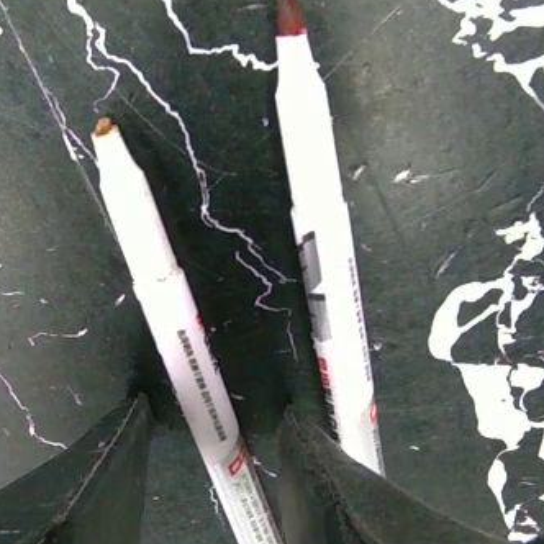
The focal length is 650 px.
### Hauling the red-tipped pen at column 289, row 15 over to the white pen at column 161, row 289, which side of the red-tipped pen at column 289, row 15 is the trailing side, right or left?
right

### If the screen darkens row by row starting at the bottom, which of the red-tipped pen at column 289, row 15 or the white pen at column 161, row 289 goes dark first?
the white pen

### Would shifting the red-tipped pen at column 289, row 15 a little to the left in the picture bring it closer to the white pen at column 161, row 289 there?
yes

